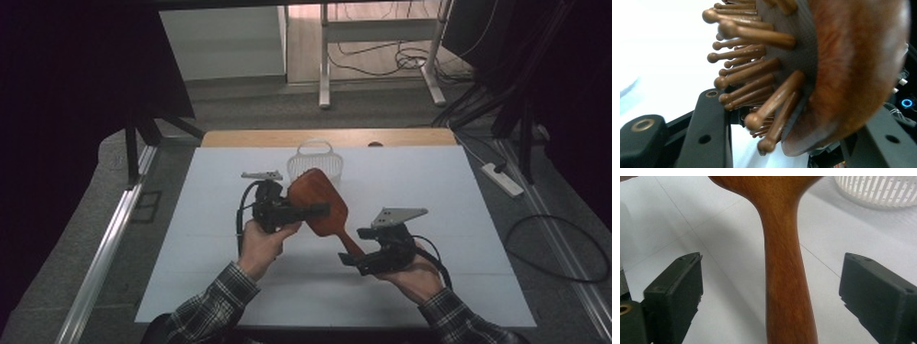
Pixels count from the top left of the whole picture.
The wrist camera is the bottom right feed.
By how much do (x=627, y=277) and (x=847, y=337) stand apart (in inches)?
10.54

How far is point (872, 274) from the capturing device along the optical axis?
8.3cm

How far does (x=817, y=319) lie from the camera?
19.1cm

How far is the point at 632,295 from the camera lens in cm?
23.4

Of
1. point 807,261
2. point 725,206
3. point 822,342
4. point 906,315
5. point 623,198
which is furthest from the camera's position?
point 623,198

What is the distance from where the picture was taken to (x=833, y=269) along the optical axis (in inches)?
8.53

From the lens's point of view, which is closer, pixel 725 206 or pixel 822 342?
pixel 822 342

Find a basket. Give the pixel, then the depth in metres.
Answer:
[894,177], 0.212 metres

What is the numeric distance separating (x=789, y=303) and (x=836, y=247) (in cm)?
16.3

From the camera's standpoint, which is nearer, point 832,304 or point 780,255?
point 780,255

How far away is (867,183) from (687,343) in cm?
26.1

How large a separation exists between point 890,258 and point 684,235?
0.837ft

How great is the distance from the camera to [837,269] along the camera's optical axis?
0.22 metres

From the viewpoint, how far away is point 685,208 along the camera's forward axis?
1.014 ft

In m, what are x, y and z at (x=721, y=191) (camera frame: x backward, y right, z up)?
(-0.320, -0.077, 0.113)

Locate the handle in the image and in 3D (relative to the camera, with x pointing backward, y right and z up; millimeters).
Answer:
(786, 284), at (-87, 7, -10)

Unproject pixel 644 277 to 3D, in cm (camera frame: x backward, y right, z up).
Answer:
(-24.5, -16.0, -2.3)

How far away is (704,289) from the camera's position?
22.4 cm

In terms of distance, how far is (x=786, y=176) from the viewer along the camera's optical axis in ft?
0.26
